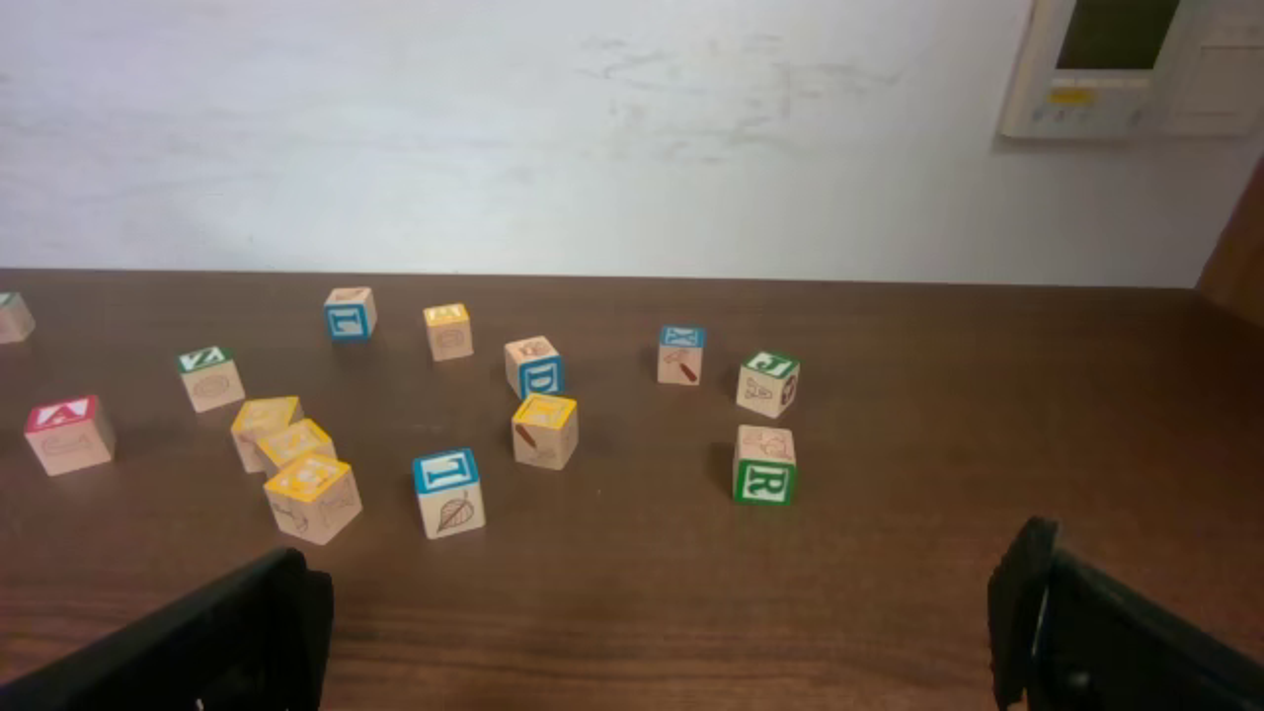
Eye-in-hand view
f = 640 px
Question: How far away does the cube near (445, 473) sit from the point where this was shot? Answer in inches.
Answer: approximately 12.8 in

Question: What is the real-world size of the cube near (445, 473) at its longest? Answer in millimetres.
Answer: approximately 41 mm

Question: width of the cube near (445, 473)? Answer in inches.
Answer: approximately 1.1 in

